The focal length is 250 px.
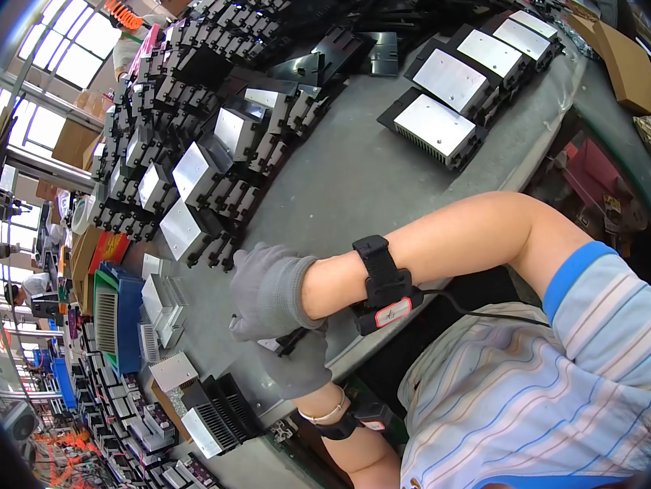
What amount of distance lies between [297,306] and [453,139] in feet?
0.808

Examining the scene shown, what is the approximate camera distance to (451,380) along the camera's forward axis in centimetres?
26.8

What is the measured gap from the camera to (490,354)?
0.695ft

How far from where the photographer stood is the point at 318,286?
18.5 cm

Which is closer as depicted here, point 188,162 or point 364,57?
point 188,162

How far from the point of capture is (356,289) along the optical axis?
18.2 centimetres

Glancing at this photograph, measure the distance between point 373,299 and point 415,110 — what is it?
24.1cm

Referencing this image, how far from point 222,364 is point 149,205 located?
0.311 m

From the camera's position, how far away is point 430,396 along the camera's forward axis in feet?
0.957

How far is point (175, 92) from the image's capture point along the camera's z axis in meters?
0.432

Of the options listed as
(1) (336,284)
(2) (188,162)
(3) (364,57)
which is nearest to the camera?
(1) (336,284)

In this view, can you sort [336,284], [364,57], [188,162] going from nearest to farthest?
[336,284], [188,162], [364,57]

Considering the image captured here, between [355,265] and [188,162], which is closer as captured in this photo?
[355,265]

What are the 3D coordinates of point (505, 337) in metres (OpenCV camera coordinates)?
(0.217, 0.114, 0.229)

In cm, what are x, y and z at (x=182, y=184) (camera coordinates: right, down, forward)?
(-20.7, -8.4, 30.9)

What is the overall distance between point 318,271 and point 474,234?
125 mm

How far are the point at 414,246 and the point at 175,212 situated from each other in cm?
34.9

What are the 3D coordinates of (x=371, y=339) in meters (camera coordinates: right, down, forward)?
(0.061, 0.129, 0.317)

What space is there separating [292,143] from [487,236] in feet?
1.100

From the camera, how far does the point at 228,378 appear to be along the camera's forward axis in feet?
1.254

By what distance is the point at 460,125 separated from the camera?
24.2 cm

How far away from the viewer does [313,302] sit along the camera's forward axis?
18.6 centimetres
